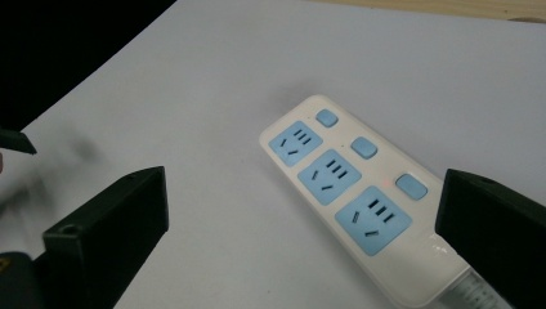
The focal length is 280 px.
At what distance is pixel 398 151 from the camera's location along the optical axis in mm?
190

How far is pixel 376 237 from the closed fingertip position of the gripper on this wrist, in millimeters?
84

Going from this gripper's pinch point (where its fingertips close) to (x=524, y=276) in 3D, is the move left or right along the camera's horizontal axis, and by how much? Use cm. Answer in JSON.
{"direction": "right", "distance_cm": 4.9}

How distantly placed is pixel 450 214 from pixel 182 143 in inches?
10.90

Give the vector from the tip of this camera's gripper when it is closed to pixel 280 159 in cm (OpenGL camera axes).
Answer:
(-0.3, 0.3, -10.7)

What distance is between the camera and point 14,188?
38.0cm

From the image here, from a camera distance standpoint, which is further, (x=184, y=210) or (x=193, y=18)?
(x=193, y=18)

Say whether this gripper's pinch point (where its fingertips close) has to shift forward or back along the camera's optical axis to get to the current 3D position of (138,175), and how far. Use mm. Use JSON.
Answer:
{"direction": "back", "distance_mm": 28}

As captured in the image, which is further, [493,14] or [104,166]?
[104,166]

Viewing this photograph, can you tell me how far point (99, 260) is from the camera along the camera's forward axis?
2.41 inches

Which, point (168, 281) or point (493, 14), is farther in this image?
point (493, 14)

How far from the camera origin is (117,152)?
34.6cm

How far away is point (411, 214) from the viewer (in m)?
0.164

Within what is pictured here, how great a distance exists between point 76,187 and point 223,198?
0.690ft

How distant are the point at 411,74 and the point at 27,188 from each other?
0.483 meters

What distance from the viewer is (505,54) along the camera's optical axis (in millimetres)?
233

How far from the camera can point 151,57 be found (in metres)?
0.457

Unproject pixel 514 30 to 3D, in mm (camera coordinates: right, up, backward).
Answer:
(211, 108, -243)

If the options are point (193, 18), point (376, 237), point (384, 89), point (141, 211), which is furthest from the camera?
point (193, 18)

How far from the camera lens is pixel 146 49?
1.573 feet

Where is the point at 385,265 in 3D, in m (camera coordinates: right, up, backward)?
(0.063, -0.062, -0.154)

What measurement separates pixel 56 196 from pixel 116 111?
0.444ft

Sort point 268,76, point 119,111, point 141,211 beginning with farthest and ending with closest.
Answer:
point 119,111 > point 268,76 > point 141,211

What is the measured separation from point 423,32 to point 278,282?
27.0cm

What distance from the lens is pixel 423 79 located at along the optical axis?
24.8 cm

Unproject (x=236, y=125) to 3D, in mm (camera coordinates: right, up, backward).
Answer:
(-39, 31, -299)

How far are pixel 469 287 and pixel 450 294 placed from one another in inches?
0.41
